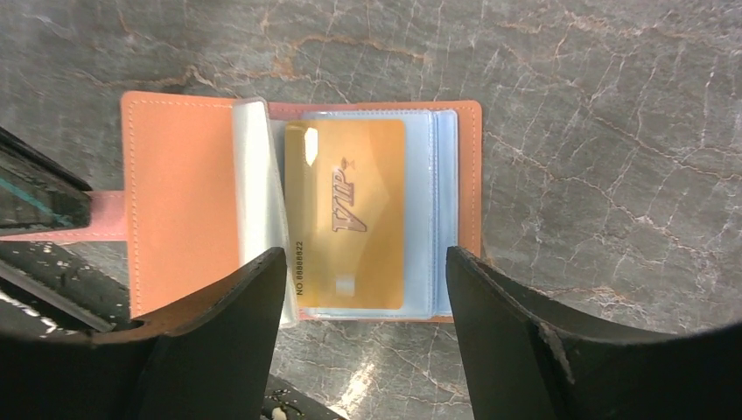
If the card at (x=350, y=214) and the wallet at (x=179, y=219) traded places in a tray, with the wallet at (x=179, y=219) moving to where the card at (x=350, y=214) is, which way in the image would the wallet at (x=179, y=219) move, left or right?
Right
For someone opposite the camera, to bring the card at (x=350, y=214) closer to the wallet at (x=179, y=219), should I say move it to your left or right?
Right
